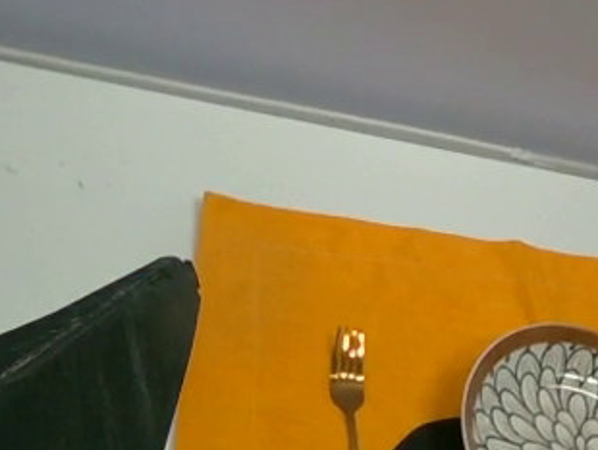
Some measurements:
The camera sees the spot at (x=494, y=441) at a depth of 52.1 cm.
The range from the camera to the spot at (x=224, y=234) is 61.4 cm.
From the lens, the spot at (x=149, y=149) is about 66.7 cm away.
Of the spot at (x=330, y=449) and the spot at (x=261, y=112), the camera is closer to the spot at (x=330, y=449).
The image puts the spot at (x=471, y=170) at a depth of 74.8 cm.
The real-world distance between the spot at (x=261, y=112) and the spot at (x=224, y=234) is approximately 17.3 cm.
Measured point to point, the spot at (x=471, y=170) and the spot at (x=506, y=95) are 8.7 cm apart.
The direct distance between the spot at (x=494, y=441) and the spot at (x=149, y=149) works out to 36.9 cm.
